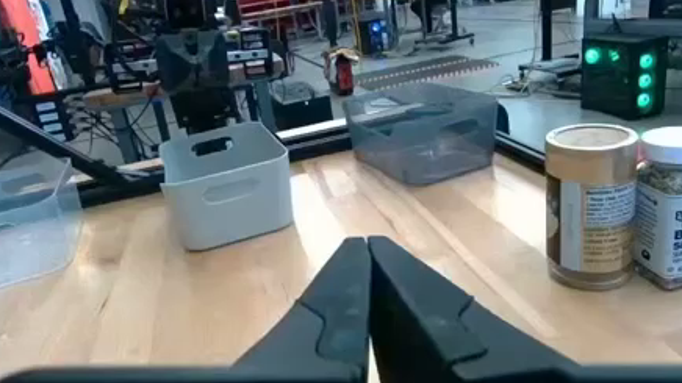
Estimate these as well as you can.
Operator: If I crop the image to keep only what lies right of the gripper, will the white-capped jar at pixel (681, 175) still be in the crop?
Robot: yes
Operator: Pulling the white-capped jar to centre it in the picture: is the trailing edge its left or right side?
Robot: right
